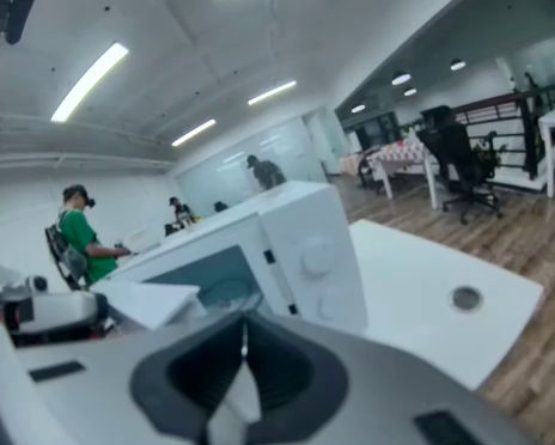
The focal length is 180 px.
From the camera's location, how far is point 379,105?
13.808 feet

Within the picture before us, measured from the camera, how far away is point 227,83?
3735 millimetres

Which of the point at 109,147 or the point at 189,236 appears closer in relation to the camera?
the point at 189,236

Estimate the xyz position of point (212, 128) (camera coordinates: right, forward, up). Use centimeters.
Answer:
(-184.1, 472.2, 279.9)

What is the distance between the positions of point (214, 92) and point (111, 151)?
2843 millimetres

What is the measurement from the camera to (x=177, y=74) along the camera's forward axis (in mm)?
2643

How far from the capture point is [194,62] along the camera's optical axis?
2568 millimetres

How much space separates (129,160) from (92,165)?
0.870m

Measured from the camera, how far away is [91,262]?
0.809m

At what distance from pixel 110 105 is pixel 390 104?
20.807 ft

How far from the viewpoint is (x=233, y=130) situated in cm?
479.6

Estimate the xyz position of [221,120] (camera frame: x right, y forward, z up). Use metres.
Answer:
(-1.536, 4.677, 3.013)

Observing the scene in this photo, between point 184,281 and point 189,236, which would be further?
point 184,281

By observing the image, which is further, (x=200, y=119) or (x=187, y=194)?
(x=187, y=194)

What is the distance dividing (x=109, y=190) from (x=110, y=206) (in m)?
0.367

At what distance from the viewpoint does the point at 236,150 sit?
16.190 ft

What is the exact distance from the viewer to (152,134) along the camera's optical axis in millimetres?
3797
